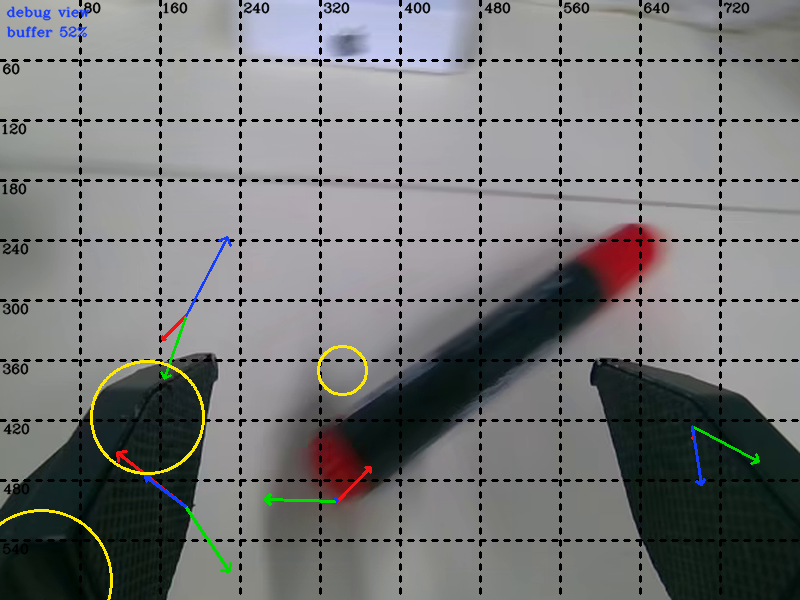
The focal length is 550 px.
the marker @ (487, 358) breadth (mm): 18
